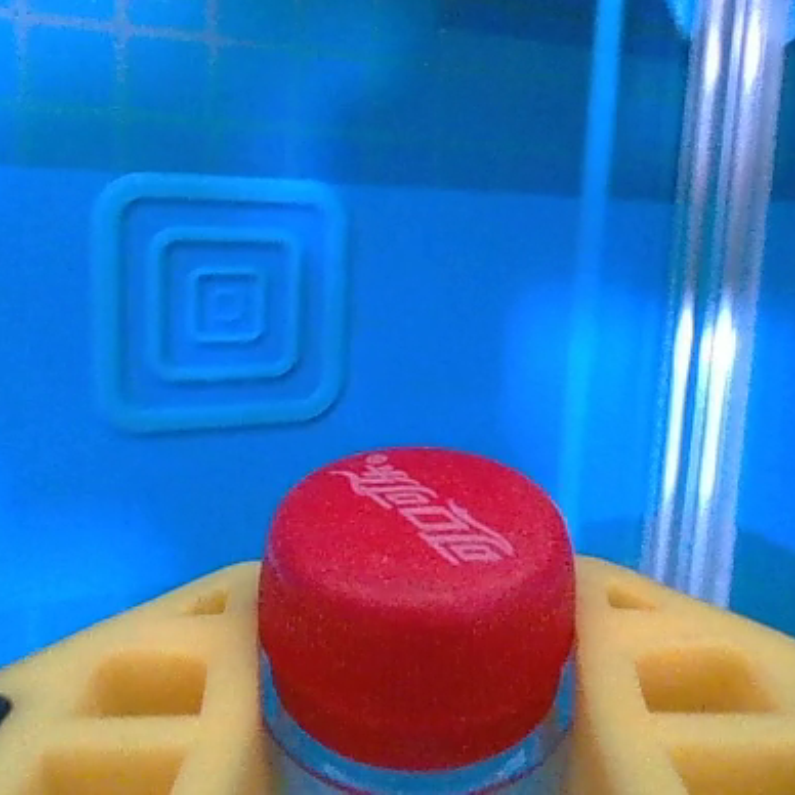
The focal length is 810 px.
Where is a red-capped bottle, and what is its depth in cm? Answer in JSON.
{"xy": [419, 578], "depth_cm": 6.5}
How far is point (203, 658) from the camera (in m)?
0.07
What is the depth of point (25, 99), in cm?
31.9
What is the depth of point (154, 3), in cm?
33.3
